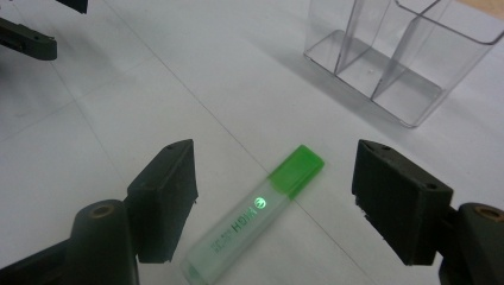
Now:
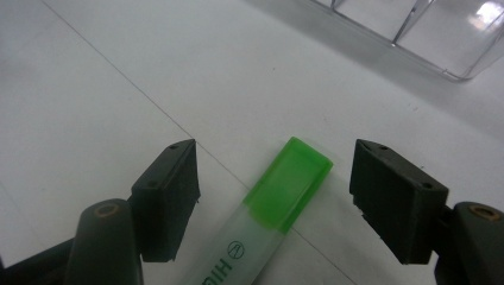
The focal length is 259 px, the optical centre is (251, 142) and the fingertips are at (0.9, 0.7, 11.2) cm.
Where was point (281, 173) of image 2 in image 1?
[293, 163]
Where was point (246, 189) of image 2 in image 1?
[268, 174]
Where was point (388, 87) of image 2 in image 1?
[364, 125]
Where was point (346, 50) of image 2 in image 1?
[340, 100]
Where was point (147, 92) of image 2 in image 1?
[209, 108]
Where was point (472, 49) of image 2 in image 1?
[418, 109]
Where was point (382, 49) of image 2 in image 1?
[363, 102]
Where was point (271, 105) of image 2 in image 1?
[289, 126]
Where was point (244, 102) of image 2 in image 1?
[272, 123]
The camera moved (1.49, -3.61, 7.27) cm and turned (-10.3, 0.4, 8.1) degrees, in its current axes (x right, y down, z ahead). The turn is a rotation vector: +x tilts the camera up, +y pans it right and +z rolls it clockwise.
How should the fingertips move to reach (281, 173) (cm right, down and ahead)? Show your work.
Match in image 1: (293, 163)
Lens distortion: small
Corrected for the turn = (293, 163) rotated by (10.3, -0.4, -8.1) degrees = (291, 110)
Shift in y = 110 - 173 = -63 px
Pixels from centre = 110 - 142 = -32 px
Depth = (focal length · move down - pixels from centre · move ahead) / shift = (259 · (-3.61) - (-32) · 7.27) / (-63) = (-934.99 - (-232.64)) / (-63) = -702.35 / (-63) = 11.1 cm
Right of the camera = (x - centre x) · depth / focal length = (281 - 251) · 11.1 / 259 = 1.3 cm
Down from the camera = (y - centre y) · depth / focal length = (173 - 142) · 11.1 / 259 = 1.3 cm
From the fingertips = (right, down, depth) - fingertips = (1.3, 1.3, 11.1) - (0.9, 0.7, 11.2) = (0.4, 0.6, -0.1) cm
Between the fingers? yes
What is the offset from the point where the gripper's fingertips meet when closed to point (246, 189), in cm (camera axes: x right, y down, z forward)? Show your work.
Match in image 1: (268, 174)
Lens distortion: small
Corrected for the turn = (268, 174) rotated by (10.3, -0.4, -8.1) degrees = (267, 125)
Shift in y = 125 - 189 = -64 px
Pixels from centre = 125 - 142 = -17 px
Depth = (focal length · move down - pixels from centre · move ahead) / shift = (259 · (-3.61) - (-17) · 7.27) / (-64) = (-934.99 - (-123.59)) / (-64) = -811.4 / (-64) = 12.7 cm
Right of the camera = (x - centre x) · depth / focal length = (246 - 251) · 12.7 / 259 = -0.2 cm
Down from the camera = (y - centre y) · depth / focal length = (189 - 142) · 12.7 / 259 = 2.3 cm
From the fingertips = (right, down, depth) - fingertips = (-0.2, 2.3, 12.7) - (0.9, 0.7, 11.2) = (-1.1, 1.6, 1.5) cm
Between the fingers? no
